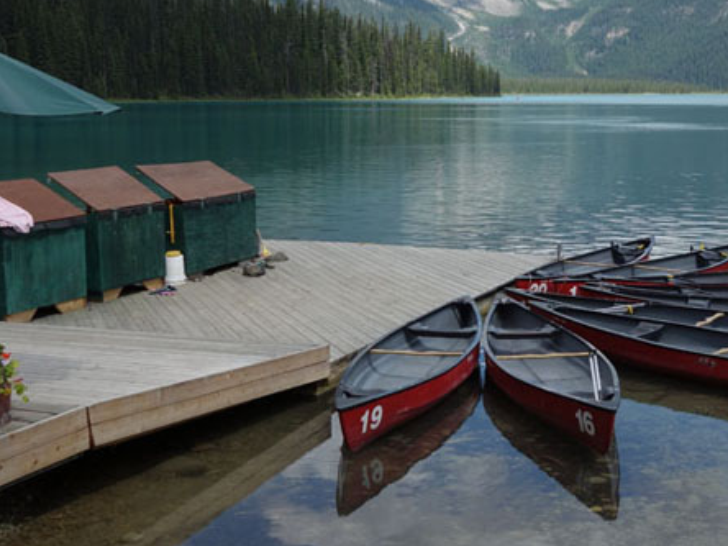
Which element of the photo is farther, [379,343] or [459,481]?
[379,343]

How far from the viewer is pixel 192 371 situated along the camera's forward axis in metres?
11.7

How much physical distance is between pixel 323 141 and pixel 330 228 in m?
43.6

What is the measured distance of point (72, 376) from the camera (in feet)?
37.0

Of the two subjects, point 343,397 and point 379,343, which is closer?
point 343,397

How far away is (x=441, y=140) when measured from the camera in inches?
3117

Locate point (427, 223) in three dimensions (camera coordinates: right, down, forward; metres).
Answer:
(2.36, -1.83, 34.76)

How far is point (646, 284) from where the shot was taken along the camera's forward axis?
17260mm

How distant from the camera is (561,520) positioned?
9.85m

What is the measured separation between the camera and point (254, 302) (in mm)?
16851

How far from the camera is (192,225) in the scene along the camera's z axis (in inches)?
715

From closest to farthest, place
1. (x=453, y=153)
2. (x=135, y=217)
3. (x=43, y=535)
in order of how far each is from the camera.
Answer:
(x=43, y=535) < (x=135, y=217) < (x=453, y=153)

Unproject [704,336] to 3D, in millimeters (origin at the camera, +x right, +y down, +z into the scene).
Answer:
(5381, 1027, 14441)

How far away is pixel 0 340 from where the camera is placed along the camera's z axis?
1310 cm

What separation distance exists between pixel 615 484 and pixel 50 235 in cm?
962

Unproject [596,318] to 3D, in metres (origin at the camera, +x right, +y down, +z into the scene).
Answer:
(3.95, 0.79, 15.75)

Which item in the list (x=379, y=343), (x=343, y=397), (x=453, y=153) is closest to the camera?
(x=343, y=397)

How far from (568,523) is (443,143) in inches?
2638

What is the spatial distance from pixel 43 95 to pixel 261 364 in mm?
4158

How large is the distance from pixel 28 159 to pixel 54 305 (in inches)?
1929

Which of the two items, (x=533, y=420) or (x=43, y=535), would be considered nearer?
(x=43, y=535)

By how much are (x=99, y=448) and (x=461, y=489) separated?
13.2ft

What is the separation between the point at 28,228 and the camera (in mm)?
14716
